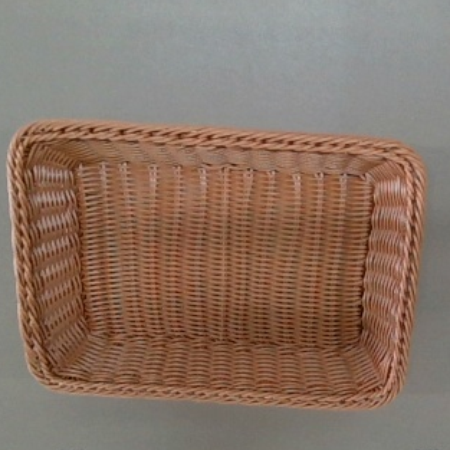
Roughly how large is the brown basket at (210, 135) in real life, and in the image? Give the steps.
Physical span: about 34.1 cm
Opposite edges: (13, 252), (418, 278)
Span in the image = sqrt((418 - 13)^2 + (278 - 252)^2) = 406 px
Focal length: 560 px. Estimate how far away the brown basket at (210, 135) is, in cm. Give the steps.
Depth = focal length * physical span / span in the image = 560 * 34.1 / 406 = 47.0 cm
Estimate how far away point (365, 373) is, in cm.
52.1
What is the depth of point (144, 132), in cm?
44.5
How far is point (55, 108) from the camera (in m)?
0.50
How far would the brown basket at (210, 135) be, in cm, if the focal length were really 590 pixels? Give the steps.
Depth = focal length * physical span / span in the image = 590 * 34.1 / 406 = 49.6 cm
